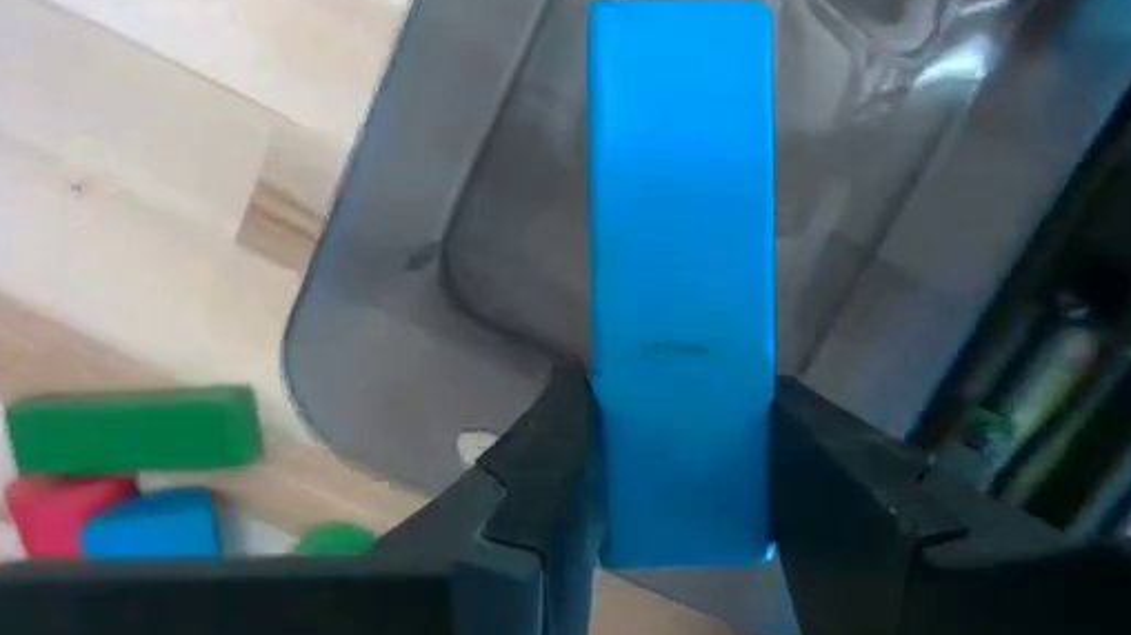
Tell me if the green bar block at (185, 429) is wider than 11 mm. yes
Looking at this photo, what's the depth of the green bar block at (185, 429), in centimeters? 23.1 cm
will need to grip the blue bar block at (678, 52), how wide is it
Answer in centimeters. 2.4 cm
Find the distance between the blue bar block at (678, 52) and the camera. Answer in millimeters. 93 mm
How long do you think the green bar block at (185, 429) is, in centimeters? 7.9 cm
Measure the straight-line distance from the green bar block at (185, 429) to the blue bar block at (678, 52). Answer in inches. 8.5 in
